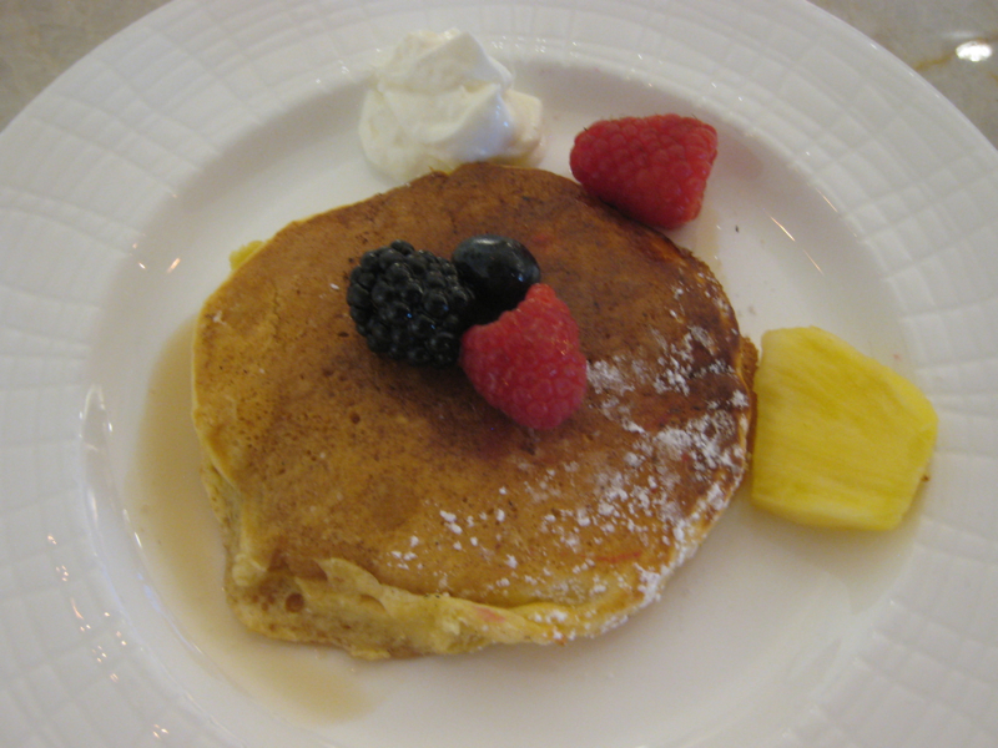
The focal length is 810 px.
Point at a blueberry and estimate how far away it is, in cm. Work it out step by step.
Position in the image: (495, 273)
Edge pixels: (477, 236), (512, 308)
Size in pixels = sqrt((512 - 477)**2 + (308 - 236)**2) = 80 px
True size ~ 1.4 cm
Depth = focal length * true size / size in pixels = 810 * 1.4 / 80 = 14.2 cm
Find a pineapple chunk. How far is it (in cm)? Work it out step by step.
Position in the image: (836, 434)
Edge pixels: (779, 329), (888, 529)
Size in pixels = sqrt((888 - 779)**2 + (529 - 329)**2) = 228 px
True size ~ 4.2 cm
Depth = focal length * true size / size in pixels = 810 * 4.2 / 228 = 14.9 cm
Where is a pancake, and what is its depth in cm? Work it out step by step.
Position in the image: (443, 464)
Edge pixels: (203, 474), (747, 384)
Size in pixels = sqrt((747 - 203)**2 + (474 - 384)**2) = 551 px
True size ~ 9.7 cm
Depth = focal length * true size / size in pixels = 810 * 9.7 / 551 = 14.3 cm
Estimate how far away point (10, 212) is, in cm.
15.7
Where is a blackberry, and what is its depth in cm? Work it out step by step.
Position in the image: (409, 304)
Edge pixels: (362, 257), (458, 352)
Size in pixels = sqrt((458 - 362)**2 + (352 - 257)**2) = 135 px
True size ~ 2.2 cm
Depth = focal length * true size / size in pixels = 810 * 2.2 / 135 = 13.2 cm
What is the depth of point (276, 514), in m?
0.136
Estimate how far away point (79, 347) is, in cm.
15.3
